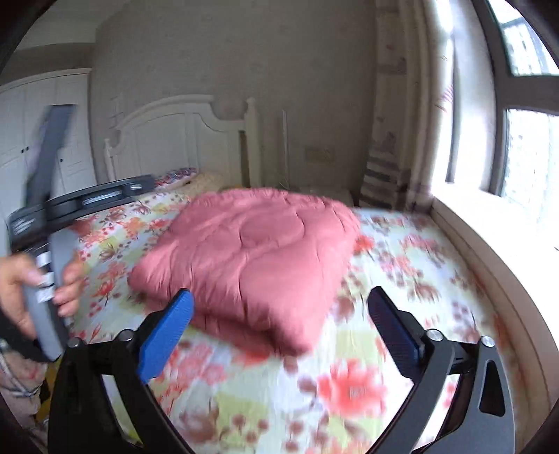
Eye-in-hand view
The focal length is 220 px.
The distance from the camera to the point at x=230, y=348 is 23.4 cm.
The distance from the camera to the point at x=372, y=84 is 92.6 cm.
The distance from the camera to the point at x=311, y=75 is 97.8 cm.
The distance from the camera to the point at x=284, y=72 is 99.2 cm.
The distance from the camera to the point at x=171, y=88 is 110.5 cm.
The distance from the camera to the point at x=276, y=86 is 104.0 cm.
